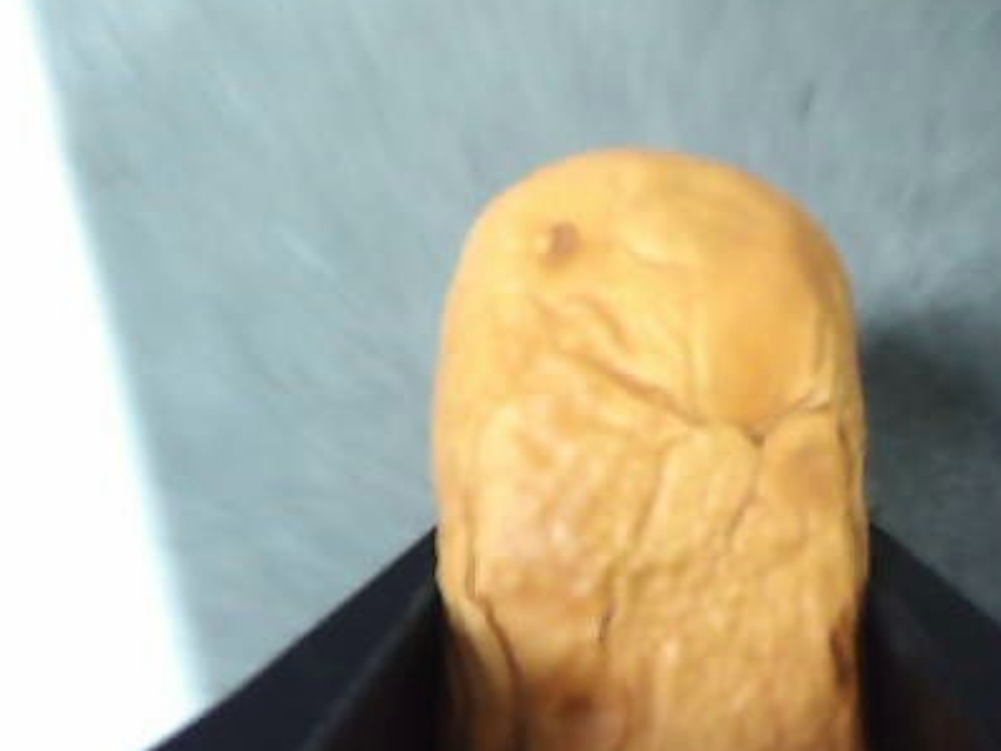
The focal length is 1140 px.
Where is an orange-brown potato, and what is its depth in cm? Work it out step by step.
Position in the image: (653, 572)
Endpoints: (441, 527), (866, 525)
Size in pixels = sqrt((866 - 441)**2 + (527 - 525)**2) = 425 px
Real size ~ 4.0 cm
Depth = focal length * real size / size in pixels = 1140 * 4.0 / 425 = 10.7 cm
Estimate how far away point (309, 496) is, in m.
0.209
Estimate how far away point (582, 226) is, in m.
0.113
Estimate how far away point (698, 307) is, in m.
0.107
